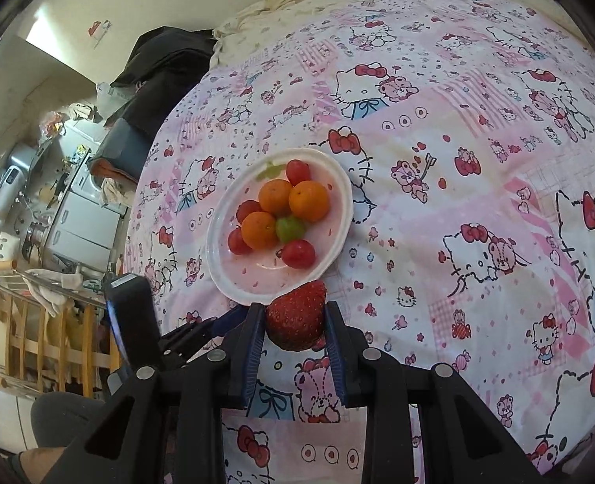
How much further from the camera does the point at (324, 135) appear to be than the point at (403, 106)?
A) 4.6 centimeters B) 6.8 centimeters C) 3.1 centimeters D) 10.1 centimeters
A)
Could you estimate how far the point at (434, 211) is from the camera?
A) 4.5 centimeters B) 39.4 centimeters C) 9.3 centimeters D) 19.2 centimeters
D)
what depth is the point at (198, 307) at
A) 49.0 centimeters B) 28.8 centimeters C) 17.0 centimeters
B)
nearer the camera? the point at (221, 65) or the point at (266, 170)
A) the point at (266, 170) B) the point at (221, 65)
A)
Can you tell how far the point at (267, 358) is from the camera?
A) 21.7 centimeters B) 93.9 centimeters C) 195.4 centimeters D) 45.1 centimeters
A)
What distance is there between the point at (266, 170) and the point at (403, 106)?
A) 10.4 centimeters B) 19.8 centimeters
B)
